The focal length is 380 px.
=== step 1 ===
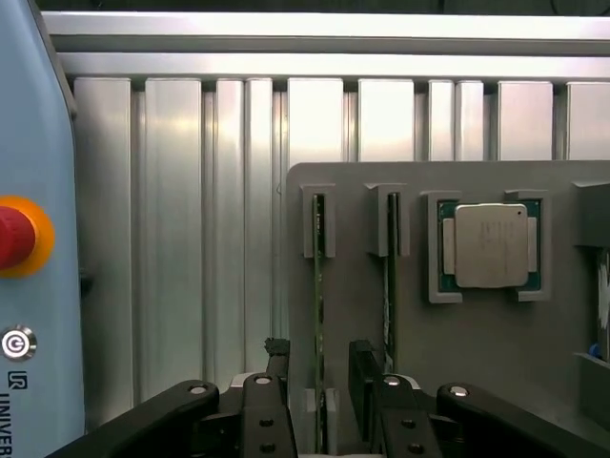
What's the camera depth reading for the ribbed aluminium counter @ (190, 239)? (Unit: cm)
About 21.1 centimeters
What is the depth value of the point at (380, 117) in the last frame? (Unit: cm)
About 21.1 centimeters
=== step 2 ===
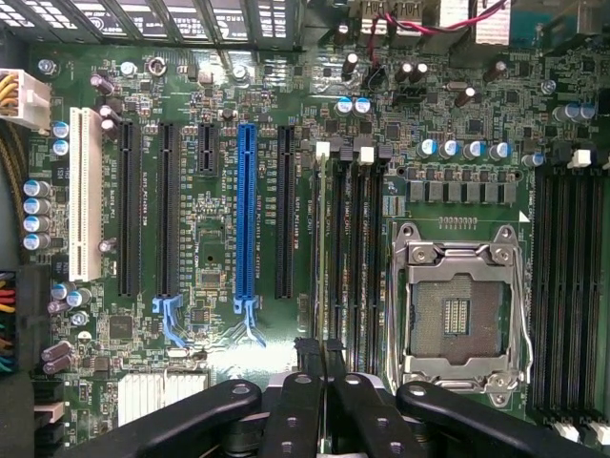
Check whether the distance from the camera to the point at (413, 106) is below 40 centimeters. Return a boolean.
True
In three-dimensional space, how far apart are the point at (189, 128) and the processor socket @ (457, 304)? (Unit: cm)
About 17.6 centimeters
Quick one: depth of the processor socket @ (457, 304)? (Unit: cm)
About 20.8 centimeters
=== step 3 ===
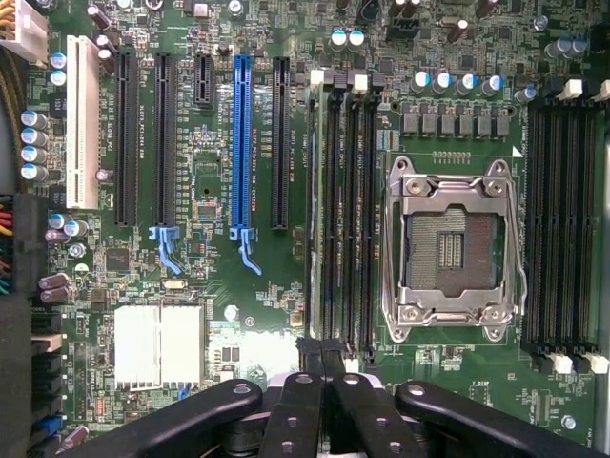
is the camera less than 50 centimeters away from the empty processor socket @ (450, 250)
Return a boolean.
True
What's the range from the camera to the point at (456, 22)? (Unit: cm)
About 20.7 centimeters
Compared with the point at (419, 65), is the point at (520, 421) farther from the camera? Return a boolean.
False
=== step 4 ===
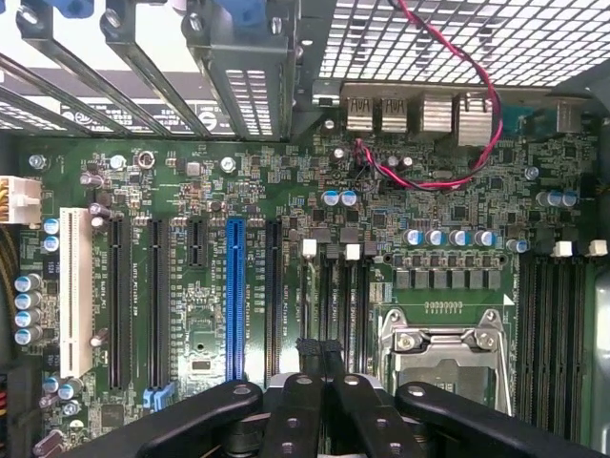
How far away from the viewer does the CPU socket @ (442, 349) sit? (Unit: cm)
About 20.6 centimeters
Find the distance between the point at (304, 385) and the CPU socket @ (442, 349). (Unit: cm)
About 12.8 centimeters
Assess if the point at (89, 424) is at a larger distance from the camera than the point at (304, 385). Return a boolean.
True
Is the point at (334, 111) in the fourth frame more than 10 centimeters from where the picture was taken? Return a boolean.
True
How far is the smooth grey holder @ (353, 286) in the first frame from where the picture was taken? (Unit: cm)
About 20.4 centimeters
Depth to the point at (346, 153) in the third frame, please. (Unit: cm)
About 20.7 centimeters
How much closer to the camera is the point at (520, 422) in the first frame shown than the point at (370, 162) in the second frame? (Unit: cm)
9.9 centimeters
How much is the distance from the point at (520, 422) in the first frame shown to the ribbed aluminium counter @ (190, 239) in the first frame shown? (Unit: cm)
About 17.4 centimeters
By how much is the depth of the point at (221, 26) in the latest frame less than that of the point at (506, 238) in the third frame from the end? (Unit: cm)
11.6 centimeters
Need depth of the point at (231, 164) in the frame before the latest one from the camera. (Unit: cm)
About 20.6 centimeters
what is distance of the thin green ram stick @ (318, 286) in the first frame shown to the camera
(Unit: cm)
About 18.9 centimeters
